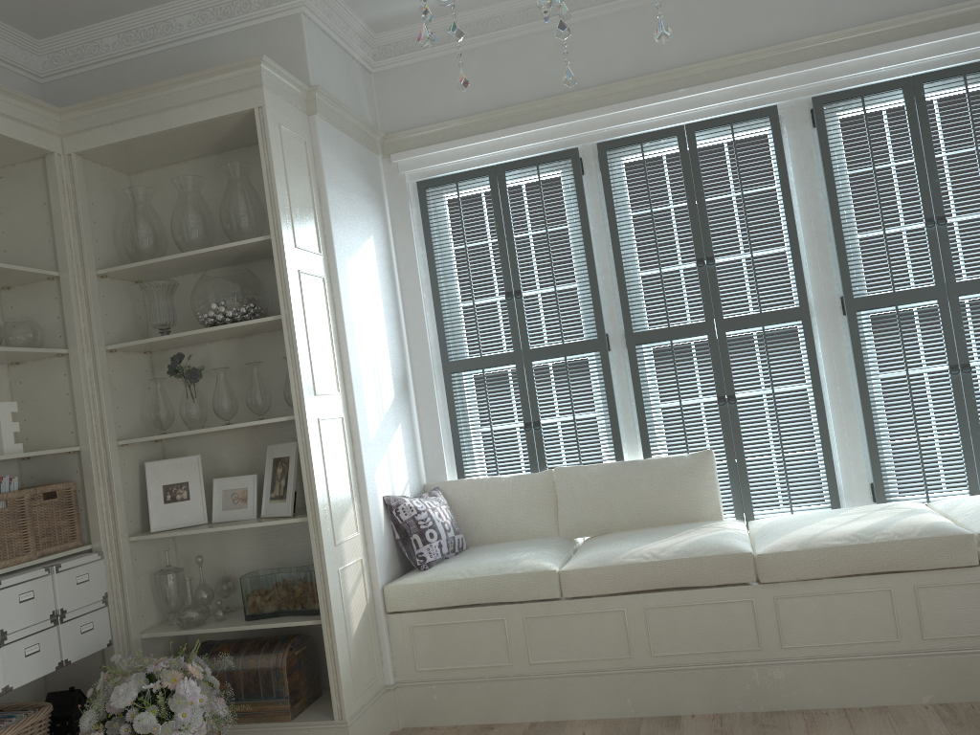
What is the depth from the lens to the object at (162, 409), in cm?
375.0
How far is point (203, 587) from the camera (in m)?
3.707
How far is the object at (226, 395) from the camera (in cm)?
367.3
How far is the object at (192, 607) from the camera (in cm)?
358.4
